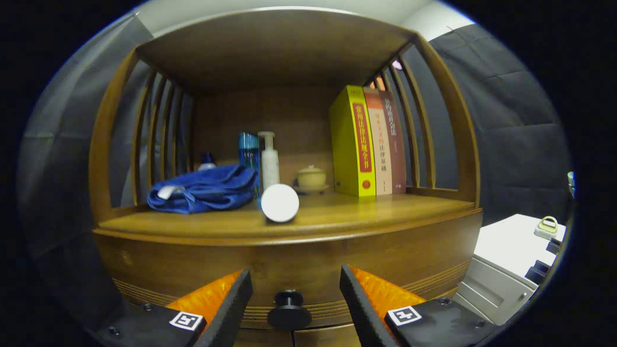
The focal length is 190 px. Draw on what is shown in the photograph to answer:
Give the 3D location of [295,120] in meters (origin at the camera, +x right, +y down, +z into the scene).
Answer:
(-0.038, -0.188, 0.560)

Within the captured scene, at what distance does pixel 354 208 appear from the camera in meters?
0.268

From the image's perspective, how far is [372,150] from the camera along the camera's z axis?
1.315 ft

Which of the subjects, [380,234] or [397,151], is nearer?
[380,234]

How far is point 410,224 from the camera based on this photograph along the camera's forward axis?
0.630ft

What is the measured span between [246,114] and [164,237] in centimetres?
48.7

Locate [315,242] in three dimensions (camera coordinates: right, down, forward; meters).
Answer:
(0.007, 0.078, 0.175)

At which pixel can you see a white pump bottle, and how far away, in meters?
(269, 157), 0.487 meters

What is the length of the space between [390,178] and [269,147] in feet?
1.039

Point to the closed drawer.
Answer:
[277, 270]

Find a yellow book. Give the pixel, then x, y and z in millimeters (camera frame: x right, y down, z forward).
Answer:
(352, 144), at (99, -76, 412)

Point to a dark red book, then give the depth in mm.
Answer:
(395, 144), 407 mm

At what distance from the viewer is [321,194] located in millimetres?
473

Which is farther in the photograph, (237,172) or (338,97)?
(338,97)

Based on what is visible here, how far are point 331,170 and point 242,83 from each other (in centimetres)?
42.0

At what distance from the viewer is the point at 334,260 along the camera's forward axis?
173 millimetres

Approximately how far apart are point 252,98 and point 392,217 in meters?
0.558

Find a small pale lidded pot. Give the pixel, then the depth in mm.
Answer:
(312, 177), 467 mm

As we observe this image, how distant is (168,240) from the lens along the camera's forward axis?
0.157m

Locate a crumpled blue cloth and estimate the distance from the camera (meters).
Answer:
(204, 191), 0.266 meters

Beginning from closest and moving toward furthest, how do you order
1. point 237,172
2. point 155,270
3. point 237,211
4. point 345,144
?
point 155,270
point 237,211
point 237,172
point 345,144

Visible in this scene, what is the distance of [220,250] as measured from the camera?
0.163 metres

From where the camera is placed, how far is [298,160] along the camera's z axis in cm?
55.2
